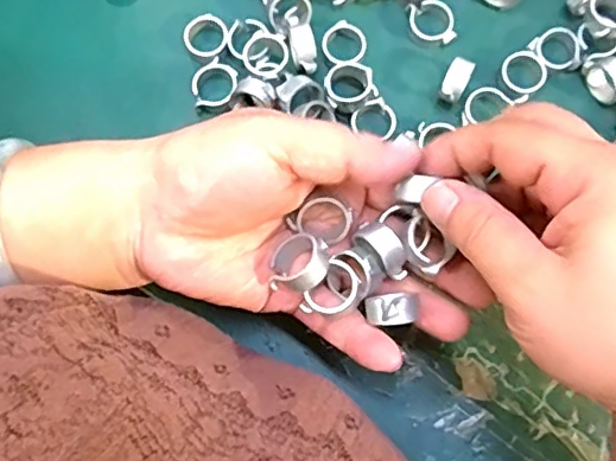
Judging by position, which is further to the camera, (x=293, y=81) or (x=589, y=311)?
(x=293, y=81)

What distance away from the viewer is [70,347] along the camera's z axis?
0.191 metres

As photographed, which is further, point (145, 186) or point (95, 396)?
point (145, 186)

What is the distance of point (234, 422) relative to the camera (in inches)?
8.71

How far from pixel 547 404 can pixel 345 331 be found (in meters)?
0.107

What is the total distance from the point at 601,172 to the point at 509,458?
14.7 cm

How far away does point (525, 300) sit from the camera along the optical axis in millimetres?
202

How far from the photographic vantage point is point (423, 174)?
9.47 inches

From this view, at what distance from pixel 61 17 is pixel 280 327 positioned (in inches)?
7.47

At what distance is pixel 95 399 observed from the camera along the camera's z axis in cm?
18.1

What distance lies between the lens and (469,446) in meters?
0.287

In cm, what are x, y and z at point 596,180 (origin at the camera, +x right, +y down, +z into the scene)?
(8.5, -1.5, 19.6)

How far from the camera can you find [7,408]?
0.162 metres

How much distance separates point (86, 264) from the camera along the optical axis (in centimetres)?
24.3

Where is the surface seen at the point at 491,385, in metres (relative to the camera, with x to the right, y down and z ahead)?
(0.081, 0.069, 0.290)

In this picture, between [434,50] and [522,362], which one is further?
[434,50]

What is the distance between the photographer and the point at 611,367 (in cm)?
19.0

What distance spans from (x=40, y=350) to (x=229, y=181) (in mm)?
80

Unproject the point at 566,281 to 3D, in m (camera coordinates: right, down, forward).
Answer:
(0.076, 0.015, 0.195)

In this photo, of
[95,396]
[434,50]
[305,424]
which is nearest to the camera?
[95,396]

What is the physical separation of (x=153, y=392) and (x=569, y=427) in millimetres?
184

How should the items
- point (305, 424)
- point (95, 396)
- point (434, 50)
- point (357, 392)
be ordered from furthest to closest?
point (434, 50), point (357, 392), point (305, 424), point (95, 396)
